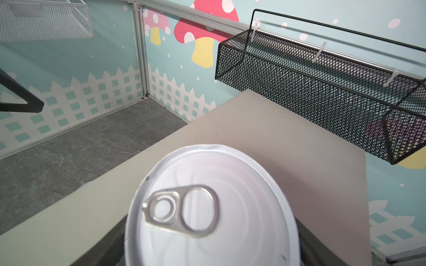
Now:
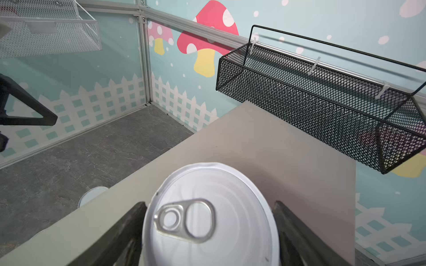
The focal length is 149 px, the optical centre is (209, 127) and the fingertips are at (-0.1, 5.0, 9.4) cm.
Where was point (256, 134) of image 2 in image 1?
[258, 122]
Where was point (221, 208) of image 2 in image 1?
[226, 196]
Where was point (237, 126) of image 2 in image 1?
[238, 114]
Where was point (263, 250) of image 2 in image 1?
[278, 247]
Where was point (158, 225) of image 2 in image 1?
[147, 215]
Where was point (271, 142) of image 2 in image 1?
[275, 130]
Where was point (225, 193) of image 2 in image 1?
[230, 179]
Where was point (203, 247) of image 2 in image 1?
[203, 243]
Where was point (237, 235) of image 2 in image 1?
[247, 230]
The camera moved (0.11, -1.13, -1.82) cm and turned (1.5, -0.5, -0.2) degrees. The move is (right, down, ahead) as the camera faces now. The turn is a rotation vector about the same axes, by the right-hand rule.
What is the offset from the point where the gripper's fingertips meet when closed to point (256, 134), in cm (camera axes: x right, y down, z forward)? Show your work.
In image 1: (258, 122)
Lens distortion: small
With the camera's turn undone = (258, 122) rotated by (-1.5, 0.5, 0.2) degrees = (259, 126)
Parallax in y = 126 - 134 = -8 px, too small to triangulate
Depth ≈ 24.6 cm
Right of the camera = (x - centre x) · depth / focal length = (256 - 209) · 24.6 / 149 = 7.8 cm
Down from the camera = (y - centre y) · depth / focal length = (134 - 127) · 24.6 / 149 = 1.2 cm
From the fingertips = (right, down, depth) - fingertips = (7.8, 1.2, 24.6) - (-0.1, 5.0, 9.4) = (7.9, -3.8, 15.2) cm
Between the fingers? no
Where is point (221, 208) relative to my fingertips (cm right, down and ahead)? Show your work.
In image 1: (226, 196)
Lens distortion: small
With the camera's turn undone = (226, 196) rotated by (-1.5, 0.5, 0.2) degrees = (227, 201)
Parallax in y = 201 - 208 = -7 px, too small to triangulate
Depth ≈ 8.2 cm
Right of the camera ≈ 0.7 cm
Down from the camera ≈ 4.2 cm
From the fingertips = (right, down, depth) - fingertips = (0.7, 4.2, 8.2) - (-0.1, 5.0, 9.4) = (0.8, -0.8, -1.2) cm
Between the fingers? maybe
